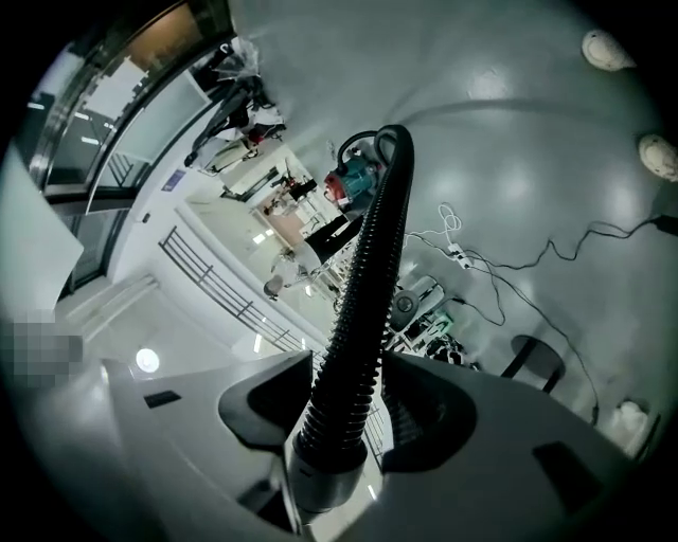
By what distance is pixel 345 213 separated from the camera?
59.67 inches

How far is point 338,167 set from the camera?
1138 mm

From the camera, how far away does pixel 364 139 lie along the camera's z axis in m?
1.060

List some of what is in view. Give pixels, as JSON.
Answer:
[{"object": "ribbed black hose", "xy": [366, 275]}]

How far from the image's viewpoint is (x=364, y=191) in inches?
55.04

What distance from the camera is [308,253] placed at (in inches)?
77.15
